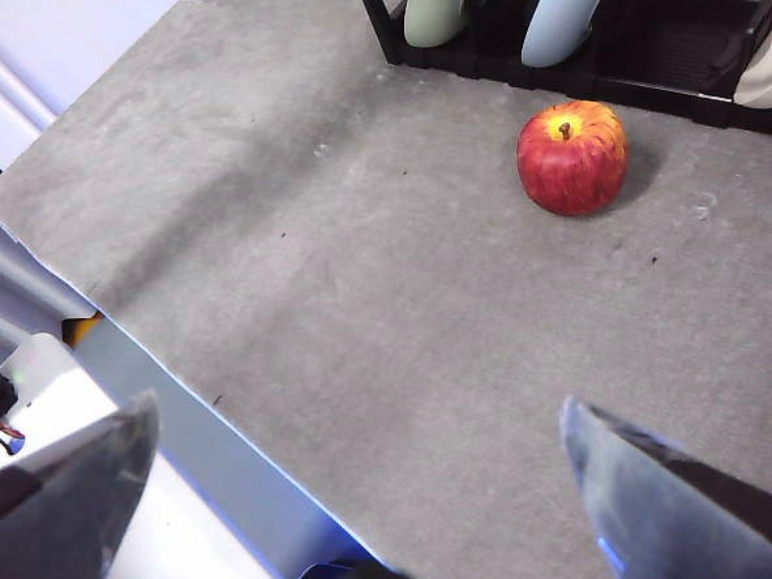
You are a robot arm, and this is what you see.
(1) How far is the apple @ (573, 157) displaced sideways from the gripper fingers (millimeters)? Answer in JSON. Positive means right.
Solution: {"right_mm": 134}
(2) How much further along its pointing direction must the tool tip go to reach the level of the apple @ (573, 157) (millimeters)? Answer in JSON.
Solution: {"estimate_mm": 269}
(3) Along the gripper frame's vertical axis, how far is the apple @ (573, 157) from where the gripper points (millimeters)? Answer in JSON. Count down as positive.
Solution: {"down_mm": -21}
